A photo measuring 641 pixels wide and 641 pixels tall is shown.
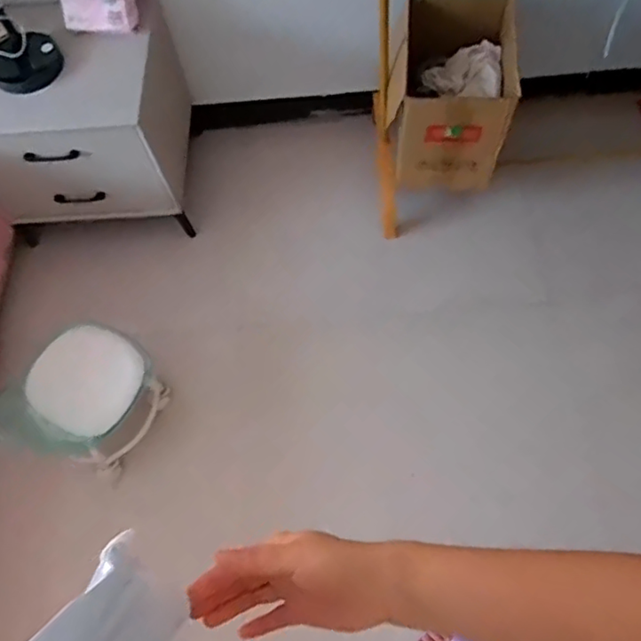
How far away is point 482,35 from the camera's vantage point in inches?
53.21

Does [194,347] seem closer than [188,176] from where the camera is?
Yes

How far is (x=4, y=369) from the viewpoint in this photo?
55.11 inches

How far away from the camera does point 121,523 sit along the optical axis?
132.6cm

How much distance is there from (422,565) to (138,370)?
1.001m

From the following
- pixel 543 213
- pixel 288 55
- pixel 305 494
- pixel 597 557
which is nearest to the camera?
pixel 597 557

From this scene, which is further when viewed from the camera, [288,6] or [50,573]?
[288,6]

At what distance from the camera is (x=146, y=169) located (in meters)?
1.354

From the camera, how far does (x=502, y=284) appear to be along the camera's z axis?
6.536 feet

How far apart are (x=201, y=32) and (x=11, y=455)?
1.172 m

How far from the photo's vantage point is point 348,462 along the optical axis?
143.0cm

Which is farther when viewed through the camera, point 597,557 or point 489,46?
point 489,46

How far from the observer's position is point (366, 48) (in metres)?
1.477

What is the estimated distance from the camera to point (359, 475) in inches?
56.06

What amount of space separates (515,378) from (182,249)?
122.6 centimetres

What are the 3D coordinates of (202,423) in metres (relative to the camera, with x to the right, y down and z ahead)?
(-0.285, 0.248, 1.427)

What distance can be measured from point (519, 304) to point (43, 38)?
157.0 centimetres

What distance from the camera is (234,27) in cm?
156.3

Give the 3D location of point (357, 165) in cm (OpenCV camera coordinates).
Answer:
(10.6, -44.8, 169.4)

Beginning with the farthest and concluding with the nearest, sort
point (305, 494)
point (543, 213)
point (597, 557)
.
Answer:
point (543, 213), point (305, 494), point (597, 557)

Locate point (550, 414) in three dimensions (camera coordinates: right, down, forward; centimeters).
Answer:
(81.8, 33.2, 208.6)

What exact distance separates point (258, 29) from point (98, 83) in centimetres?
48.6

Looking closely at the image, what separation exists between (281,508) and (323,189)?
2.879ft
